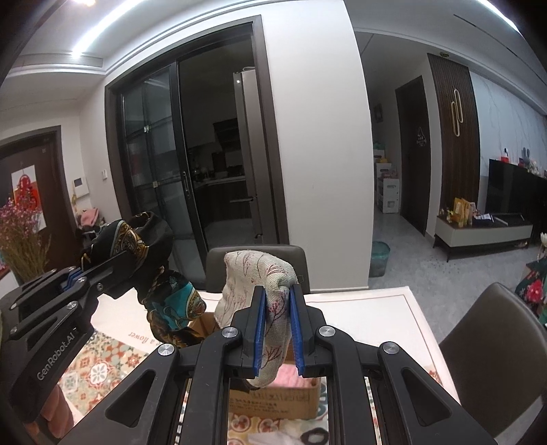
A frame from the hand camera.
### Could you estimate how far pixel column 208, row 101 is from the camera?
2.94 m.

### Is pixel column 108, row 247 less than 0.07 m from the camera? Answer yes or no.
No.

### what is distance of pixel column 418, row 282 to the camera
1.57 m.

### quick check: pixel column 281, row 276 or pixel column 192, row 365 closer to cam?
Pixel column 192, row 365.

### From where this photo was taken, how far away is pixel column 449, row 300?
1.26 m.

